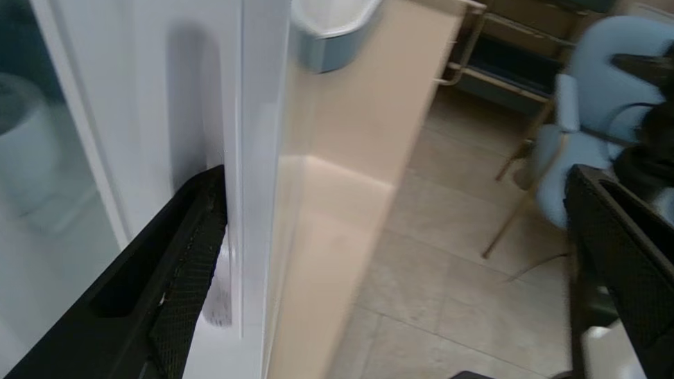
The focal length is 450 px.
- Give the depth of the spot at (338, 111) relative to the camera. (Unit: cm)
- 60 centimetres.
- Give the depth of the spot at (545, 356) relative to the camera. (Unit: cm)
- 151 centimetres.
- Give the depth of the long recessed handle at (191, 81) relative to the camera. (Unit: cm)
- 10 centimetres.
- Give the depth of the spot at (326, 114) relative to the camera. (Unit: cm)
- 59 centimetres.
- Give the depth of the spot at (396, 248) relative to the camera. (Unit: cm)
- 168 centimetres.
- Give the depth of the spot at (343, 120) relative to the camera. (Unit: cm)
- 58 centimetres.
